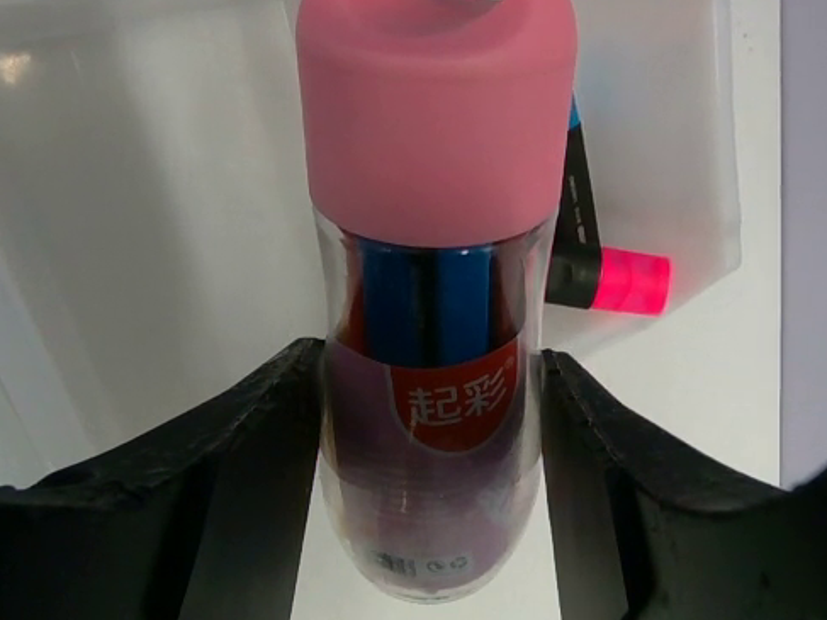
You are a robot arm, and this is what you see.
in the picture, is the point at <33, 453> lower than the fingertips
yes

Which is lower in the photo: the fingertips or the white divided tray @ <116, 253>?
the fingertips

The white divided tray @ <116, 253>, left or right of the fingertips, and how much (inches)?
4.3 inches left

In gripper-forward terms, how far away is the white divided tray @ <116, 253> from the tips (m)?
0.065 metres

